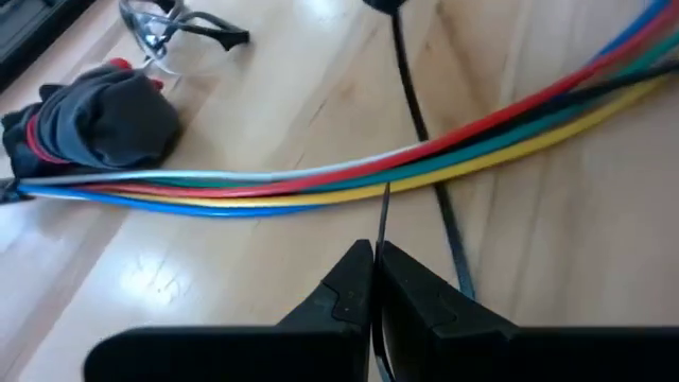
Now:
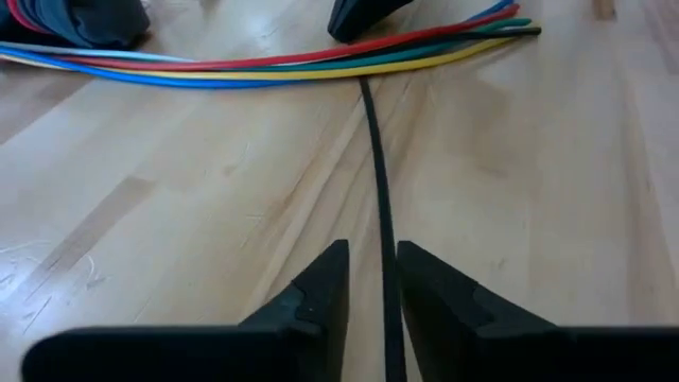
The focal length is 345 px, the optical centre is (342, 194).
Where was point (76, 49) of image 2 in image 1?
[105, 174]
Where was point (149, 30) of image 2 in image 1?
[181, 121]
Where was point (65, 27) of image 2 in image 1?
[87, 159]
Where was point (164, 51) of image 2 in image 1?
[201, 153]
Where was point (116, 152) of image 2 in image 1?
hidden
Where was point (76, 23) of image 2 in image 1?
[98, 156]
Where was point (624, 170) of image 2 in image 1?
out of view
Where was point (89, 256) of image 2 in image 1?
out of view
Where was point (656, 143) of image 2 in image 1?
out of view
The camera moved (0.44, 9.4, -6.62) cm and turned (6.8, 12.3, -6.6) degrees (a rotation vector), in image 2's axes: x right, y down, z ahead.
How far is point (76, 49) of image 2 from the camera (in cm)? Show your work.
Same point in image 1: (105, 174)
Lens distortion: small
Corrected for the turn = (105, 174) rotated by (-6.8, -12.3, 6.6) degrees = (-21, 178)
Parallax in y = 178 - 49 = 129 px
Pixels from centre = 178 - 194 = -16 px
Depth = (focal length × move down - pixels from centre × move ahead) / parallax = (345 × 9.4 - (-16) × (-6.62)) / 129 = (3243 - 105.92) / 129 = 3137.08 / 129 = 24.3 cm
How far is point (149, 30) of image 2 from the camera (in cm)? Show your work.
Same point in image 1: (181, 121)
Lens distortion: small
Corrected for the turn = (181, 121) rotated by (-6.8, -12.3, 6.6) degrees = (93, 132)
Parallax in y = 132 - 30 = 102 px
Pixels from centre = 132 - 194 = -62 px
Depth = (focal length × move down - pixels from centre × move ahead) / parallax = (345 × 9.4 - (-62) × (-6.62)) / 102 = (3243 - 410.44) / 102 = 2832.56 / 102 = 27.8 cm
